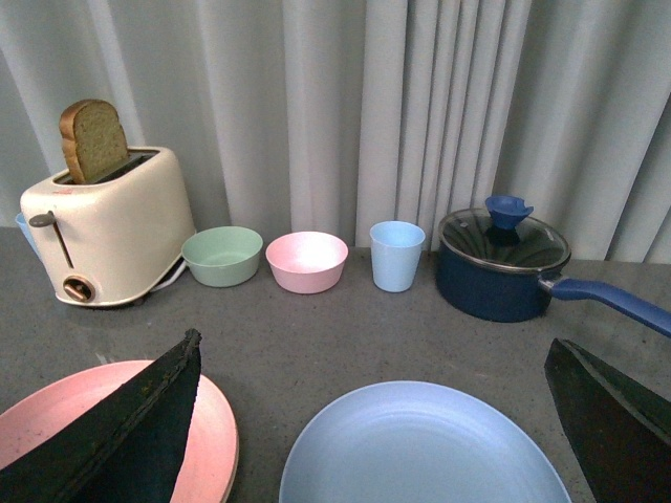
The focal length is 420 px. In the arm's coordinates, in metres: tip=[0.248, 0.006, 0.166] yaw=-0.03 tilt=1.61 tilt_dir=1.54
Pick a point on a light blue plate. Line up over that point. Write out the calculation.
Light blue plate: at (399, 440)
Going straight down, the gripper lands: below the image
Gap right in the image: about 0.045 m
Gap up in the image: about 0.180 m
Image right, in the arm's axes = (cos(yaw), sin(yaw)) = (cos(-0.03), sin(-0.03)) = (1.000, -0.030)
Image up, in the arm's axes = (-sin(yaw), cos(yaw)) = (0.030, 1.000)
Move = gap right * image right + gap up * image up = 0.045 * (1.000, -0.030) + 0.180 * (0.030, 1.000) = (0.050, 0.179) m
Target = tip + move = (0.248, 0.006) + (0.050, 0.179) = (0.298, 0.185) m
Distance to move = sqrt(0.050^2 + 0.179^2) = 0.186 m
Lined up already (within 0.02 m)? 0.186 >= 0.02, so no
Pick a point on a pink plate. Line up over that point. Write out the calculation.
Pink plate: at (49, 409)
Going straight down, the gripper lands: below the image
Gap right in the image: about -0.280 m
Gap up in the image: about 0.195 m
Image right, in the arm's axes = (cos(yaw), sin(yaw)) = (cos(-0.03), sin(-0.03)) = (1.000, -0.030)
Image up, in the arm's axes = (-sin(yaw), cos(yaw)) = (0.030, 1.000)
Move = gap right * image right + gap up * image up = -0.280 * (1.000, -0.030) + 0.195 * (0.030, 1.000) = (-0.274, 0.203) m
Target = tip + move = (0.248, 0.006) + (-0.274, 0.203) = (-0.026, 0.209) m
Distance to move = sqrt((-0.274)^2 + 0.203^2) = 0.341 m
Lined up already (within 0.02 m)? 0.341 >= 0.02, so no
